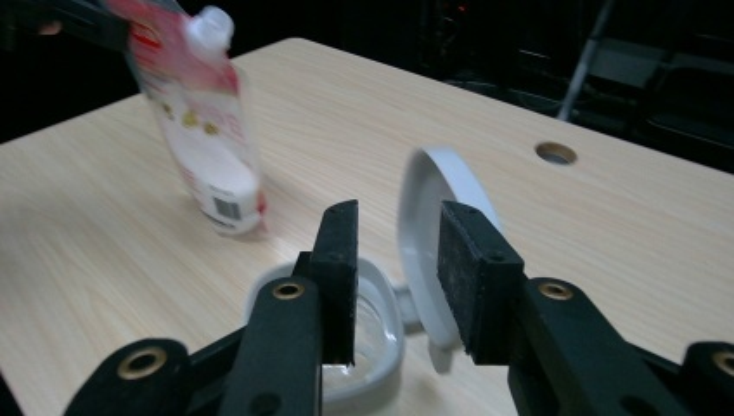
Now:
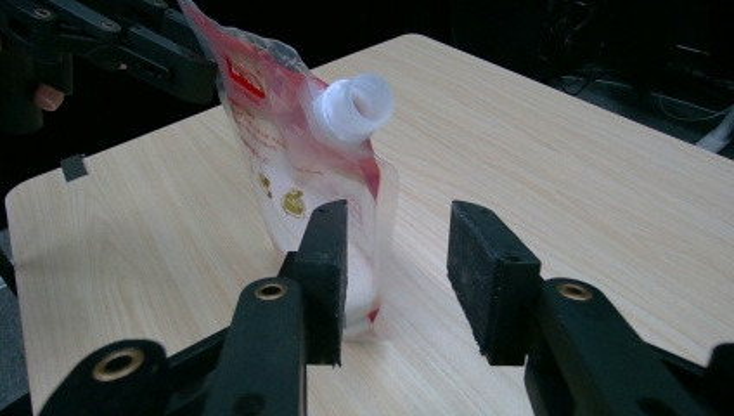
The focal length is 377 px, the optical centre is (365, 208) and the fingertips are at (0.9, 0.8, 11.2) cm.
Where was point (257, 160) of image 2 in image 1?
[159, 94]
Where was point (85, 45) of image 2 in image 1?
[25, 6]
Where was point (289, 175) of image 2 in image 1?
[184, 101]
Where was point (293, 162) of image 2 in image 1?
[185, 90]
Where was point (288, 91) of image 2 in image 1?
[173, 29]
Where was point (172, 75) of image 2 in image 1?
[97, 28]
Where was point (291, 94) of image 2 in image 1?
[175, 30]
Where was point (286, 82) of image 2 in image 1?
[171, 23]
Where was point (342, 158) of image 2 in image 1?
[212, 70]
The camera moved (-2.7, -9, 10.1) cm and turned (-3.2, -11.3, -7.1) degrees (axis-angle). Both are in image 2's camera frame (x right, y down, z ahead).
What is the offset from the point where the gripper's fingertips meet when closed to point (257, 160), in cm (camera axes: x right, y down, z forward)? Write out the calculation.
Same point in image 1: (159, 94)
Lens distortion: small
Without the rotation = (159, 94) rotated by (3.2, 11.3, 7.1) degrees = (260, 62)
Disparity in y = 62 - 160 = -98 px
Pixels from centre = 62 - 208 = -146 px
Depth = (focal length * move down - pixels from centre * move ahead) / disparity = (377 * (-9) - (-146) * 10.1) / (-98) = (-3393 - (-1474.6)) / (-98) = -1918.4 / (-98) = 19.6 cm
Right of the camera = (x - centre x) * depth / focal length = (257 - 365) * 19.6 / 377 = -5.6 cm
Down from the camera = (y - centre y) * depth / focal length = (160 - 208) * 19.6 / 377 = -2.5 cm
Offset = (right, down, depth) - fingertips = (-5.6, -2.5, 19.6) - (0.9, 0.8, 11.2) = (-6.5, -3.3, 8.4) cm
Is that point where the fingertips would close? no
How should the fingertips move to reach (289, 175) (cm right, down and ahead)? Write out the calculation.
Same point in image 1: (184, 101)
Lens distortion: small
Without the rotation = (184, 101) rotated by (3.2, 11.3, 7.1) degrees = (281, 70)
Disparity in y = 70 - 175 = -105 px
Pixels from centre = 70 - 208 = -138 px
Depth = (focal length * move down - pixels from centre * move ahead) / disparity = (377 * (-9) - (-138) * 10.1) / (-105) = (-3393 - (-1393.8)) / (-105) = -1999.2 / (-105) = 19.0 cm
Right of the camera = (x - centre x) * depth / focal length = (289 - 365) * 19.0 / 377 = -3.8 cm
Down from the camera = (y - centre y) * depth / focal length = (175 - 208) * 19.0 / 377 = -1.7 cm
Offset = (right, down, depth) - fingertips = (-3.8, -1.7, 19.0) - (0.9, 0.8, 11.2) = (-4.7, -2.5, 7.8) cm
Is that point where the fingertips would close? no
